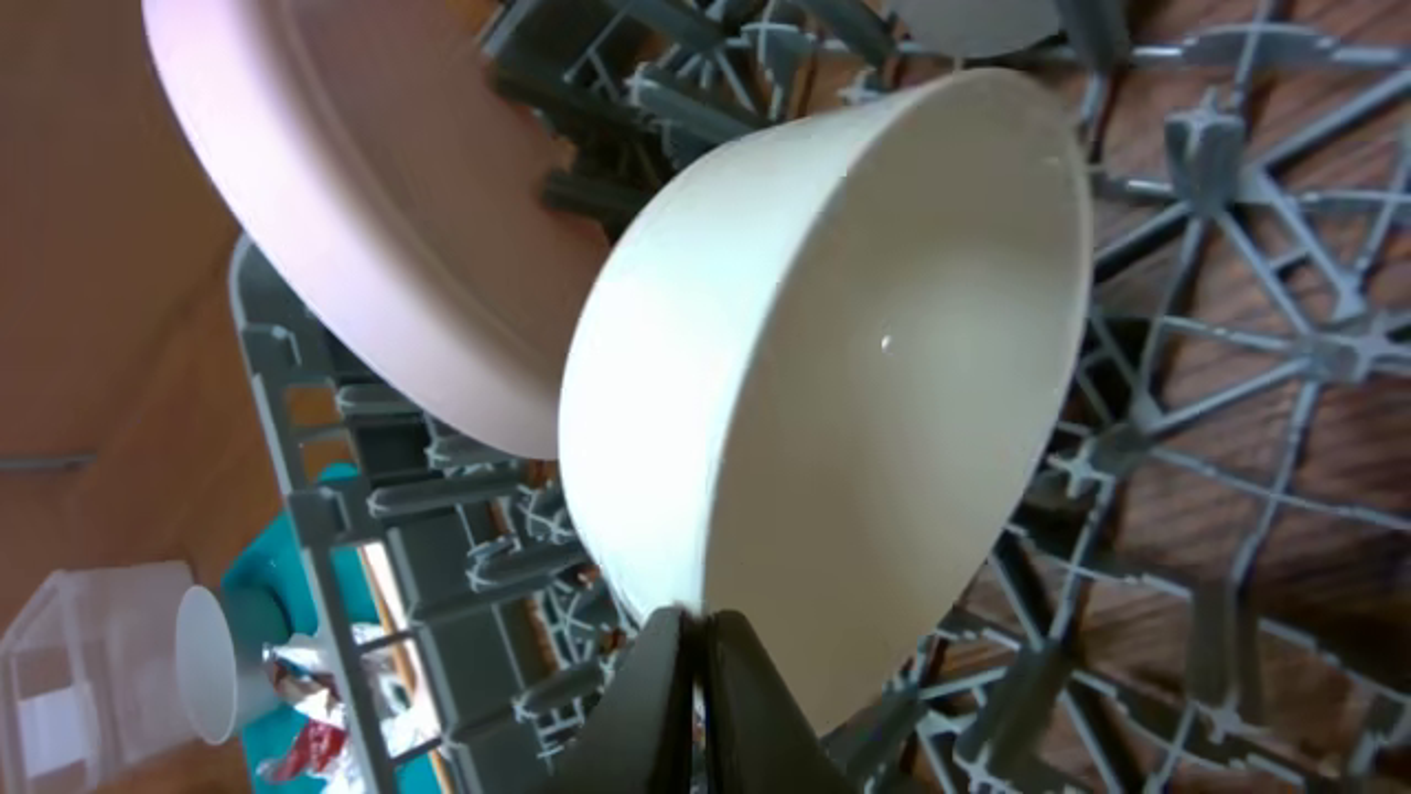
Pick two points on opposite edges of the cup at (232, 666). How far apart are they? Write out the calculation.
Real size: about 10.6 cm
Opposite edges: (232, 587), (232, 735)
Apparent size = 735 - 587 = 148 px
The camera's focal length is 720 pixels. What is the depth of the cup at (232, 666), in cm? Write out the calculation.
Depth = focal length * real size / apparent size = 720 * 10.6 / 148 = 51.6 cm
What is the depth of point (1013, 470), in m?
0.168
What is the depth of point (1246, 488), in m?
0.197
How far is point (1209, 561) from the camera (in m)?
0.206
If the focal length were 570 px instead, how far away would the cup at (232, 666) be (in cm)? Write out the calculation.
Depth = focal length * real size / apparent size = 570 * 10.6 / 148 = 40.8 cm
